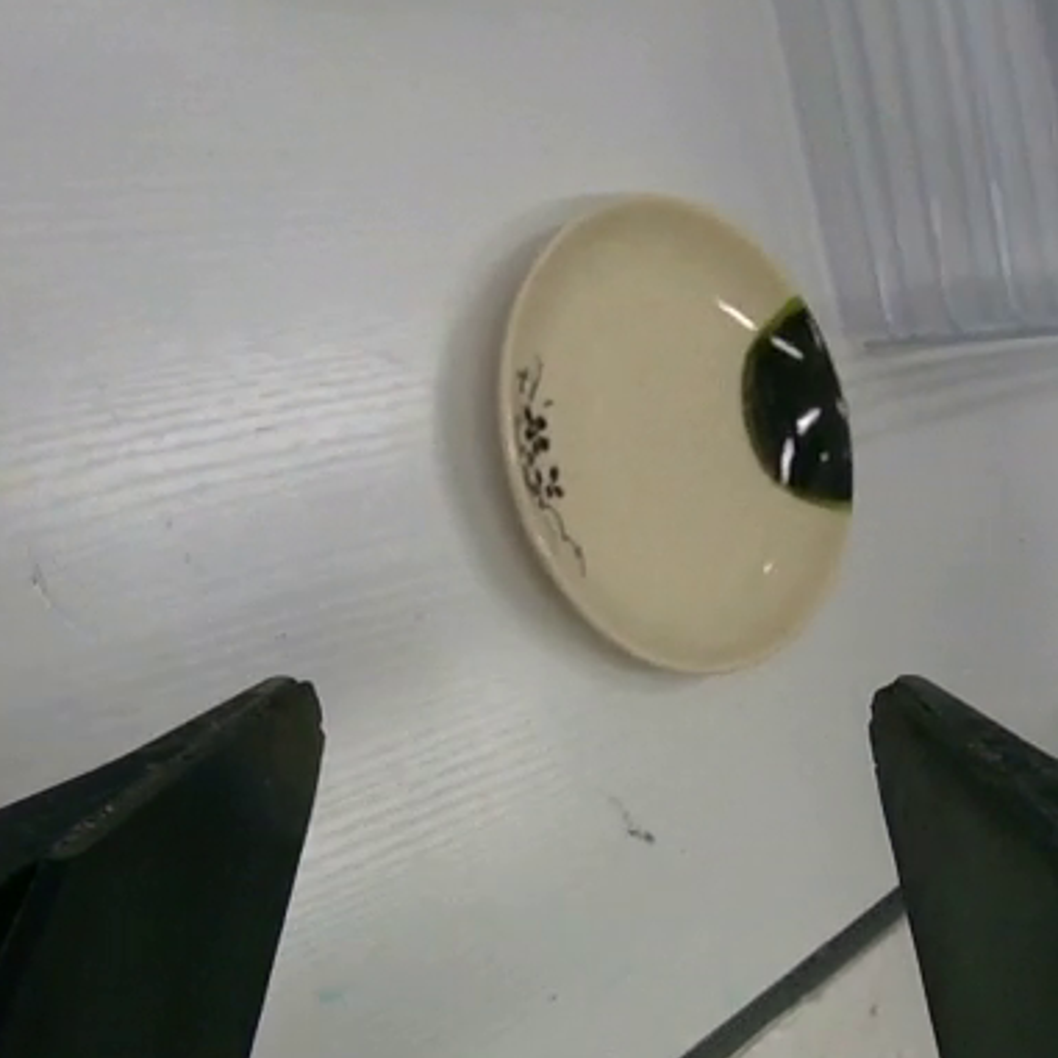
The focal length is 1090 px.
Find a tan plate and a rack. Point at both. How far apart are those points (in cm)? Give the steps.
Tan plate: at (676, 440), depth: about 35.8 cm
Rack: at (998, 118), depth: about 52.8 cm
Difference in the image plane: about 24.3 cm
Depth difference = 52.8 - 35.8 = 17.0 cm
Total distance = sqrt(difference in the image plane^2 + depth difference^2) = sqrt(24.3^2 + 17.0^2) = 29.7 cm
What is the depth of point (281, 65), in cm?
27.7
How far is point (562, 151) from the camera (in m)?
0.338
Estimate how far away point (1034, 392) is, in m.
0.524
